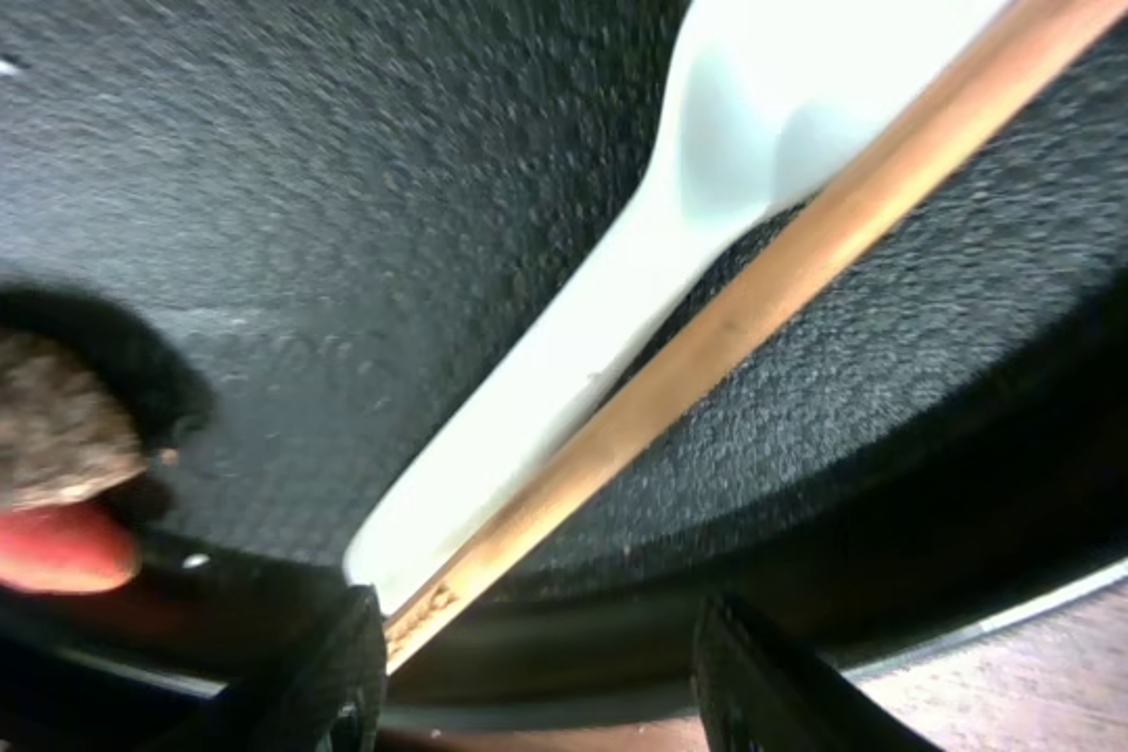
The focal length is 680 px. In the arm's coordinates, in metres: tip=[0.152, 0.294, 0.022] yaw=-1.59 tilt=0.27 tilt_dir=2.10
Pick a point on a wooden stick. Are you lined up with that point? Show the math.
Wooden stick: pixel (1041, 32)
Going straight down, the gripper lands at: (565, 536)
Offset right in the picture ≈ 0.044 m
Offset up in the picture ≈ 0.074 m
Picture right, in the arm's axes = (cos(yaw), sin(yaw)) = (cos(-1.59), sin(-1.59)) = (-0.019, -1.000)
Picture up, in the arm's axes = (-sin(yaw), cos(yaw)) = (1.000, -0.019)
Move = offset right × picture right + offset up × picture up = 0.044 × (-0.019, -1.000) + 0.074 × (1.000, -0.019) = (0.073, -0.045) m
Target = tip + move = (0.152, 0.294) + (0.073, -0.045) = (0.225, 0.249) m
Length of the move = √(0.073² + (-0.045)²) = 0.086 m
Lined up (within 0.02 m)? 0.086 ≥ 0.02, so no
